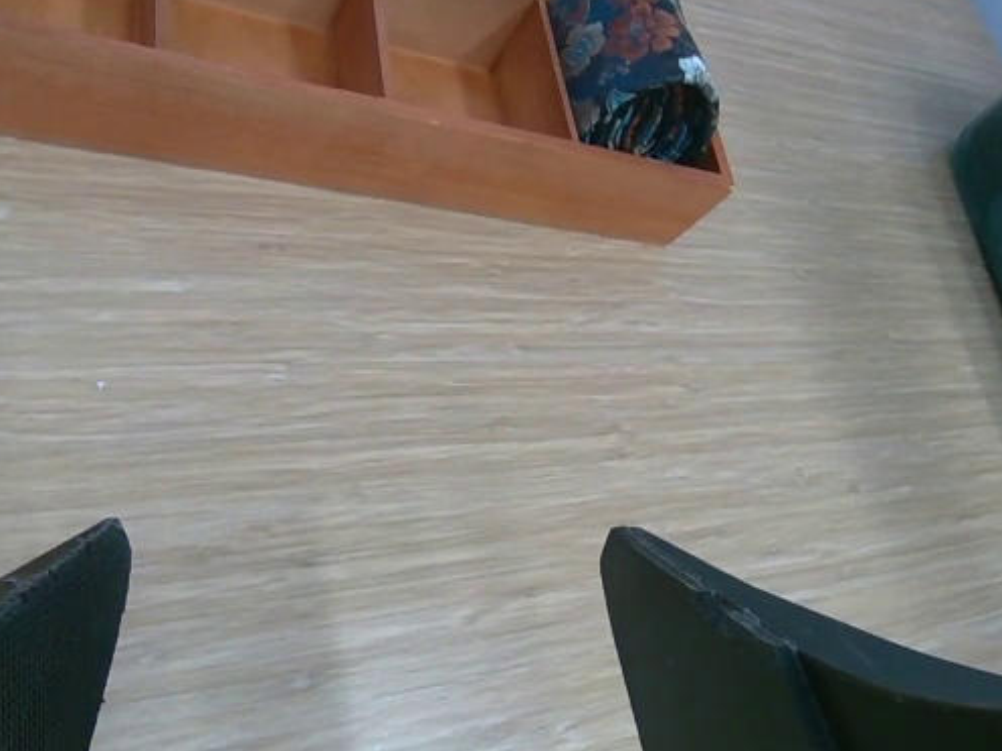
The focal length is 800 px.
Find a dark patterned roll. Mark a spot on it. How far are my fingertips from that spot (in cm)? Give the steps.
Where the fingertips would meet: at (371, 545), depth ≈ 14.9 cm
Dark patterned roll: at (641, 91), depth ≈ 31.8 cm
Forward = object depth − fingertip depth = 31.8 − 14.9 = 16.9 cm
Right of the fingertips ≈ 10.5 cm
Down from the fingertips ≈ -16.2 cm
Distance = √(forward² + right² + down²) = √(16.9² + 10.5² + (-16.2)²) = 25.7 cm
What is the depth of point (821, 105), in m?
0.517
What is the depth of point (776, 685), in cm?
8.9
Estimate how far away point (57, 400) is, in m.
0.256
